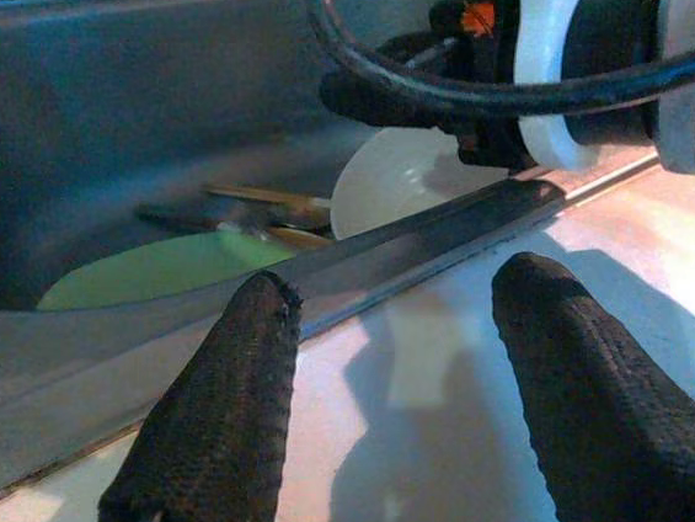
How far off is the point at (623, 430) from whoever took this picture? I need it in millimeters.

The camera is 59 mm from the point at (623, 430).

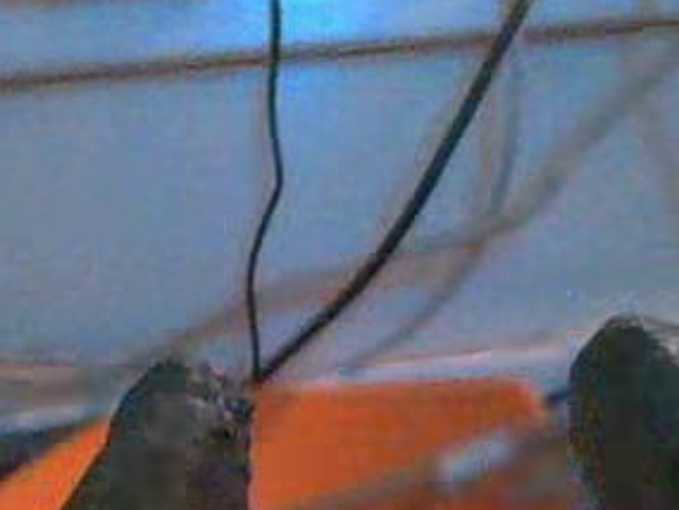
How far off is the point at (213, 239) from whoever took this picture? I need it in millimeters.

The camera is 467 mm from the point at (213, 239).

